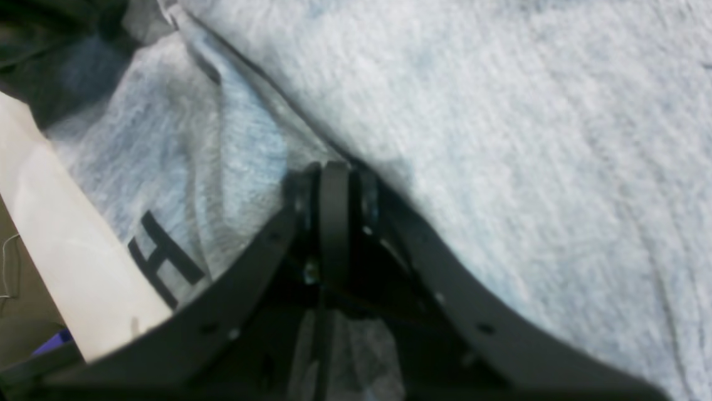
How far into the scene is pixel (434,126), counting from the camera?
A. 66.4 centimetres
B. 31.0 centimetres
C. 142.3 centimetres
D. 14.5 centimetres
D

How far into the scene is pixel (630,304), counting from the camera?
A. 27.3 centimetres
B. 13.5 centimetres
B

How far into the scene is pixel (617,256), counting from the camera?
A. 50.7 centimetres
B. 26.2 centimetres
C. 13.6 centimetres
C

How far into the scene is pixel (489,144), counting from the camera?
A. 14.4 centimetres
B. 68.5 centimetres
C. 31.4 centimetres
D. 149.5 centimetres
A

How far into the scene is pixel (452,97), counting from the camera?
A. 14.5 centimetres
B. 7.5 centimetres
A

